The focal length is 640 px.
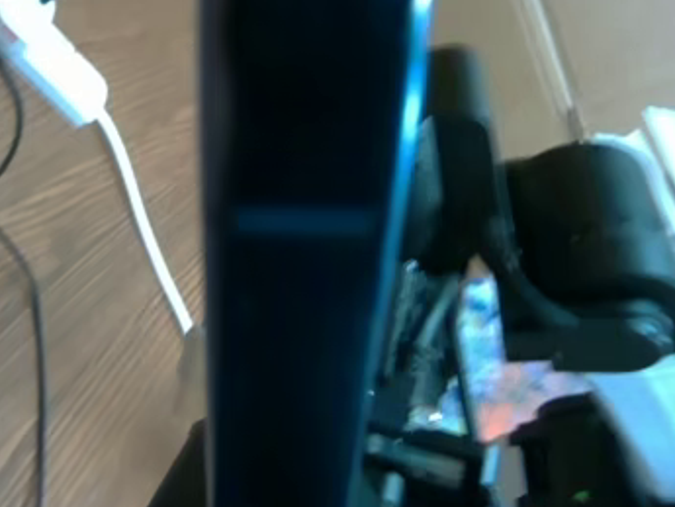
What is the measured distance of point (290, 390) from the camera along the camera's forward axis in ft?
0.18

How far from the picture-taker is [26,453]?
1.605 ft

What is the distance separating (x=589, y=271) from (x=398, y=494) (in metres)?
0.10

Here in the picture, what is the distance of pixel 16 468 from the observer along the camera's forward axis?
1.564ft

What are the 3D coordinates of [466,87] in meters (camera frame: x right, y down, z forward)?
(0.042, -0.055, 0.217)

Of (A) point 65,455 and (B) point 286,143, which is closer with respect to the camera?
(B) point 286,143

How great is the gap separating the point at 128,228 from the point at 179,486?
25.04 inches

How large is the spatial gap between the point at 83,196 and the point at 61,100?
100 mm

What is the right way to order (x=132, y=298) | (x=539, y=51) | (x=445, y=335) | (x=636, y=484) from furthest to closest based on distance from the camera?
(x=539, y=51) > (x=132, y=298) > (x=636, y=484) > (x=445, y=335)

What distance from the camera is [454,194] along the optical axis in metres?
0.24

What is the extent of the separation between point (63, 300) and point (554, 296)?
0.46 metres

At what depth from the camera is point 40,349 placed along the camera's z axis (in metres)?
0.53

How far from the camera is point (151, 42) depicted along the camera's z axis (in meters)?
0.81

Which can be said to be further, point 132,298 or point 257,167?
point 132,298

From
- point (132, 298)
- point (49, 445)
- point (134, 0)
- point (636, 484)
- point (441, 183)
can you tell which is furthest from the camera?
point (134, 0)

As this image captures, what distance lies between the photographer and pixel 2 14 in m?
0.51

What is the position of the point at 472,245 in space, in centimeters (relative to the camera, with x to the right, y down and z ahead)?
(4.9, -0.3, 24.9)

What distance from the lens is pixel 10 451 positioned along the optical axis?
476mm

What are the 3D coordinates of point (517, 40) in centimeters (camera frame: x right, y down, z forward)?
(24.5, -29.6, 91.2)

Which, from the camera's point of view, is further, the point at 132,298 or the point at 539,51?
the point at 539,51

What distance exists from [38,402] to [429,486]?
40.6 cm

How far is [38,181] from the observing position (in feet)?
1.86

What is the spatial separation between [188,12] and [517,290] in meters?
0.82
